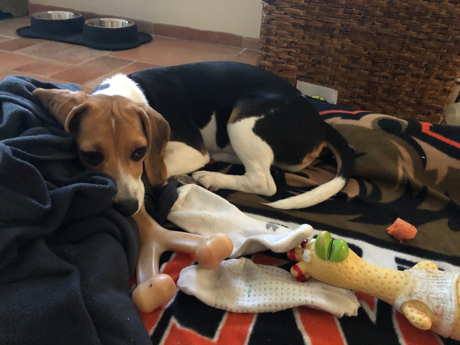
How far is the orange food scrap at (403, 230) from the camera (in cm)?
44.3
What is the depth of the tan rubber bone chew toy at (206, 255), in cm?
35.5
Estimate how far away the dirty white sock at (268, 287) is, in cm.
35.3
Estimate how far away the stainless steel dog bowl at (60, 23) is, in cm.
112.9
